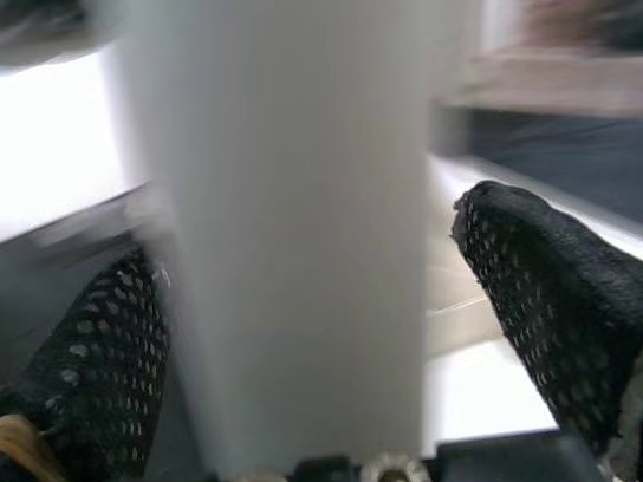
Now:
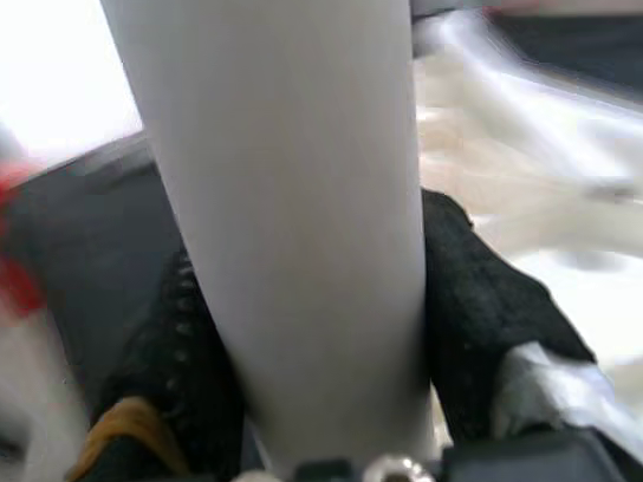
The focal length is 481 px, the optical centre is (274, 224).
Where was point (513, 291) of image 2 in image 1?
on the gripper
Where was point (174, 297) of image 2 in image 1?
on the gripper
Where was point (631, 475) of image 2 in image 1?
on the gripper
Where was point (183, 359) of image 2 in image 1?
on the gripper
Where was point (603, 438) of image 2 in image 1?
on the gripper
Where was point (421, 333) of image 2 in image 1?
on the gripper
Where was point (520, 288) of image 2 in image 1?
on the gripper
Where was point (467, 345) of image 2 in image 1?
on the gripper
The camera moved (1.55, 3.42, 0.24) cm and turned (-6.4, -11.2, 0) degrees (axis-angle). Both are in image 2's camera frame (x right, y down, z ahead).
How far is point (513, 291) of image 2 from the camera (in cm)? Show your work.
In image 1: it moves with the camera, so can't triangulate
Depth ≈ 6.1 cm
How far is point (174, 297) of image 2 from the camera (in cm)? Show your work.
In image 1: it moves with the camera, so can't triangulate
Depth ≈ 7.0 cm
